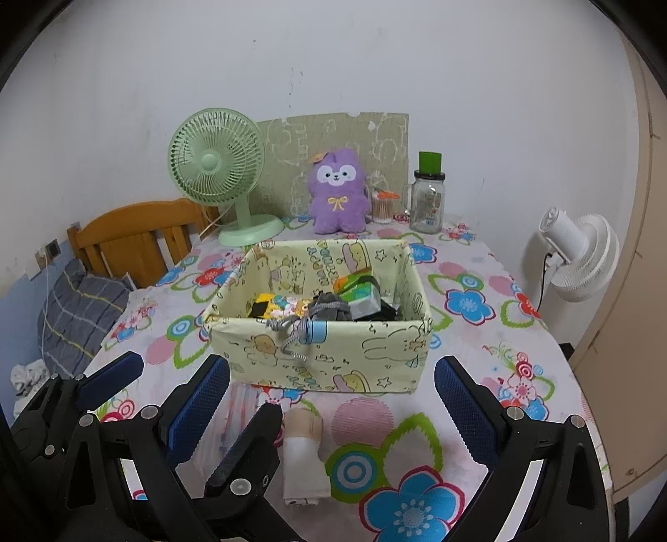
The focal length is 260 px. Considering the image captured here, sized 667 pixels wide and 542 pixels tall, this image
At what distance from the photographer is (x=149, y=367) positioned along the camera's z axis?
0.273 metres

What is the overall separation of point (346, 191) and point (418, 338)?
44.1 centimetres

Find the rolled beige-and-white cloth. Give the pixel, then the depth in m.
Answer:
(303, 457), 0.178 m

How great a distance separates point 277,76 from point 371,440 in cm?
75.9

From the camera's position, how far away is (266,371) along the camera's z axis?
228 mm

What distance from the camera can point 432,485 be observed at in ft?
0.498

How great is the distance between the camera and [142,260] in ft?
2.639

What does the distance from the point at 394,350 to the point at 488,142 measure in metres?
0.673

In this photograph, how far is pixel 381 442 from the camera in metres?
0.195

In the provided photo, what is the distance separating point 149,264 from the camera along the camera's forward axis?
81.5cm

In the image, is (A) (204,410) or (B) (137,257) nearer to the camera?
(A) (204,410)

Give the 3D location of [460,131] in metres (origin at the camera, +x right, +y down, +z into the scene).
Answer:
(0.340, -0.407, 0.527)

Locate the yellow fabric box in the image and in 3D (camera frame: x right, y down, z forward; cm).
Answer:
[321,359], at (-0.8, 6.1, 20.9)

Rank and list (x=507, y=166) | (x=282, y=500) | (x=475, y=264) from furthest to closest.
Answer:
(x=507, y=166) → (x=475, y=264) → (x=282, y=500)

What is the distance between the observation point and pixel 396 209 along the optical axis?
1.974ft

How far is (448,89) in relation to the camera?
0.465 metres

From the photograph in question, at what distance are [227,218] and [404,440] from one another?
28.98 inches

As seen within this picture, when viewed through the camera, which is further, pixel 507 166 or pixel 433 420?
pixel 507 166

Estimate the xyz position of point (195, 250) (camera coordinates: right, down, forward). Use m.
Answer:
(-0.339, -0.087, 0.574)

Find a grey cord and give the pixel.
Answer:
(292, 334)
